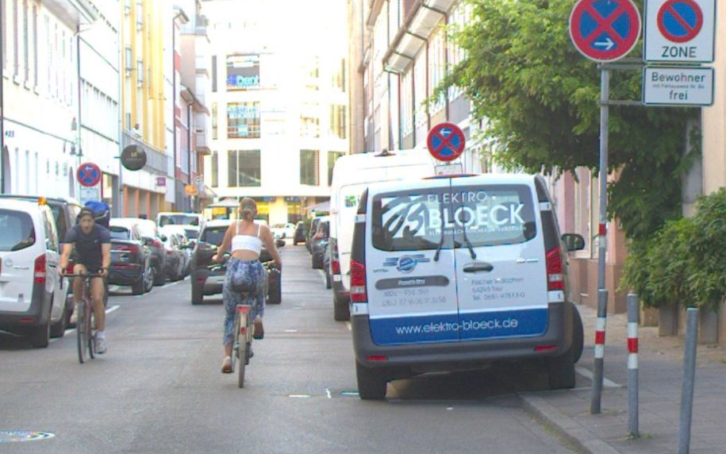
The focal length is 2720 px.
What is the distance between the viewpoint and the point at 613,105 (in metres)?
31.0

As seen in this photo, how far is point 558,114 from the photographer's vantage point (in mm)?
31920

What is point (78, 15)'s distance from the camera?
7765cm

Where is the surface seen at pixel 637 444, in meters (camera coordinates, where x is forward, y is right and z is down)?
(17.55, 1.77, 1.39)

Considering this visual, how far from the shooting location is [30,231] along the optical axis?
112 feet

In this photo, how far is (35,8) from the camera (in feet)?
218

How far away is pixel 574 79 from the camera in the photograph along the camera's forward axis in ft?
102

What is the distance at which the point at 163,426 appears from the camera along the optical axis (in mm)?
19287

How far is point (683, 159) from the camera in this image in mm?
32269

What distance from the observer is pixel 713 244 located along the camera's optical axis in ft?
85.8
